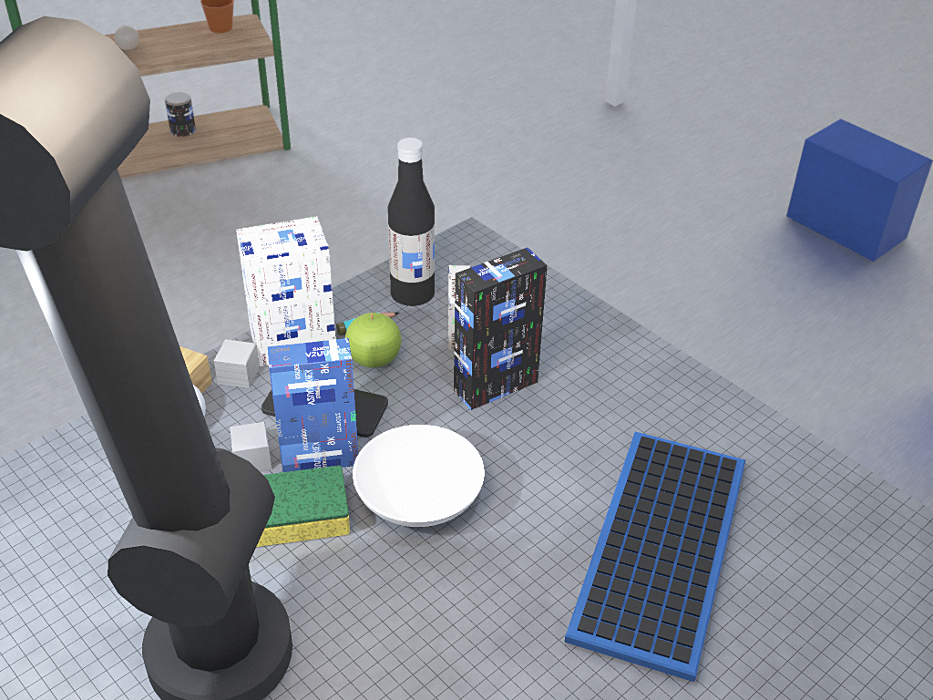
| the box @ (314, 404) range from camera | 4.0 feet |
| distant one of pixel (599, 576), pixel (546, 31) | Pixel (546, 31) |
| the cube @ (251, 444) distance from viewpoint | 4.1 feet |
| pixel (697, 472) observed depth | 4.2 feet |
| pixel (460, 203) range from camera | 10.1 feet |
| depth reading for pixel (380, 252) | 9.5 feet |
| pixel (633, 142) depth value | 11.0 feet |
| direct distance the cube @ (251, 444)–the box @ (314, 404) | 0.3 feet |
